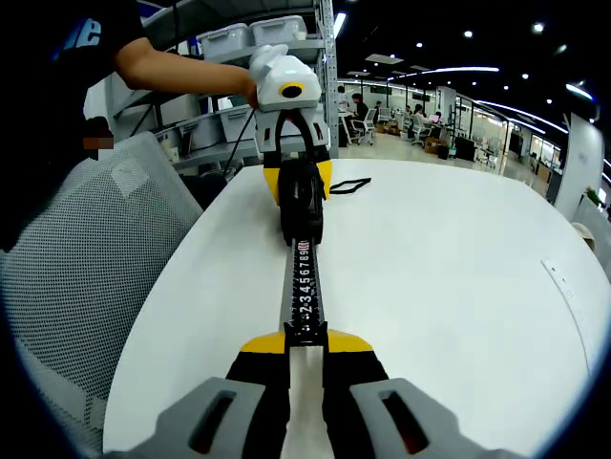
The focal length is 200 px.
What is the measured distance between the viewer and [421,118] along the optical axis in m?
3.753

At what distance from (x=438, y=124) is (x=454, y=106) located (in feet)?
2.986

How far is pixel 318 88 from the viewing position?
0.628 feet

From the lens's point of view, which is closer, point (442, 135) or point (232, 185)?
point (232, 185)

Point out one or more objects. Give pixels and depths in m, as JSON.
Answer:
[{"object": "blade", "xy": [304, 281], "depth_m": 0.152}]

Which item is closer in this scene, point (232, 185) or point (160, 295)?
point (160, 295)

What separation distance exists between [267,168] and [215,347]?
20.2 cm

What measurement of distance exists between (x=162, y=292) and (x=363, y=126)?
4291 millimetres

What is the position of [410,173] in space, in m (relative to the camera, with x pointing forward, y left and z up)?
(0.428, -0.243, 0.152)

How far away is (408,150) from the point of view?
372.5cm

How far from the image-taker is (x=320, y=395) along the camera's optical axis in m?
0.105

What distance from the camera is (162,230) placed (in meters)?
0.254

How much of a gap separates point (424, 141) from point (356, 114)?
1.798 m

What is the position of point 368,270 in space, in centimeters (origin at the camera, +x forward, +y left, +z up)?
(19.7, -6.0, -3.4)

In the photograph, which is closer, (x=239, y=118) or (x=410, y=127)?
(x=239, y=118)

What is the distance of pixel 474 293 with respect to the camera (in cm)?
15.3

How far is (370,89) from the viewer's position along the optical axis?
469.3 centimetres

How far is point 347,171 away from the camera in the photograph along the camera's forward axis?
0.434 m
